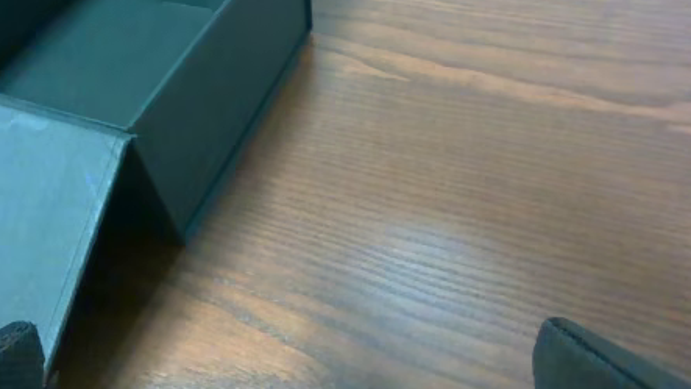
Compute the depth of the spot at pixel [442, 24] in camera coordinates. (Unit: centimetres) No need to be exact. Return JSON.
Answer:
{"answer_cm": 34}
The spot at pixel [534, 183] is how far from the camera, in centimetres? No need to be exact. Return JSON.
Answer:
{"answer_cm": 27}
What's the depth to the spot at pixel [77, 219], in centimetres? No need to be exact. Return JSON.
Answer:
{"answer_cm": 17}
Which one is more in the foreground, the spot at pixel [527, 50] or the spot at pixel [173, 335]? Return JSON.
Answer:
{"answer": "spot at pixel [173, 335]"}
Tell me how far it is between the spot at pixel [77, 219] and the spot at pixel [442, 24]. (Unit: centimetres) No need to be exact. Return JSON.
Answer:
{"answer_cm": 27}
What's the spatial distance between the spot at pixel [470, 177] and the spot at pixel [173, 335], in centimetres? No need to be exact. Return JSON.
Answer:
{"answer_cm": 16}
I'm checking: the spot at pixel [666, 135] further than 60 cm from the camera? Return JSON.
Answer:
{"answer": false}
Please report the distance between the lens and the spot at pixel [470, 177]. (Unit: centimetres) No need to be exact. Return JSON.
Answer:
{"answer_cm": 27}
